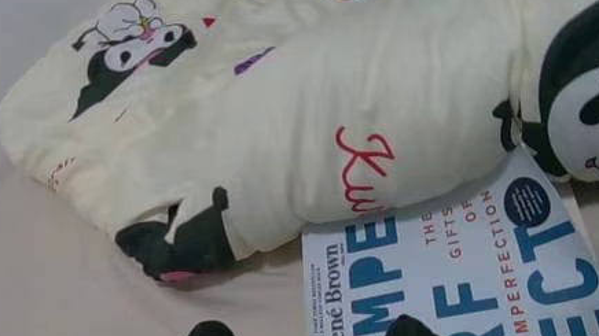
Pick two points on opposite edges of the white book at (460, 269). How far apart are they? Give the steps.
Actual span ≈ 19.7 cm
Opposite edges: (303, 290), (588, 252)
Span in pixels = √((588 - 303)² + (290 - 252)²) = 288 px
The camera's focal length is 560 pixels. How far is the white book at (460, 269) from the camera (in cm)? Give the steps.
Distance = focal length · actual span / span in pixels = 560 · 19.7 / 288 = 38.3 cm
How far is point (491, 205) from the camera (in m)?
0.393
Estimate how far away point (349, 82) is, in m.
0.383
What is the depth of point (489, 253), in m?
0.391
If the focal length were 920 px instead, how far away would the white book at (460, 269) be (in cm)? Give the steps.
Distance = focal length · actual span / span in pixels = 920 · 19.7 / 288 = 62.9 cm
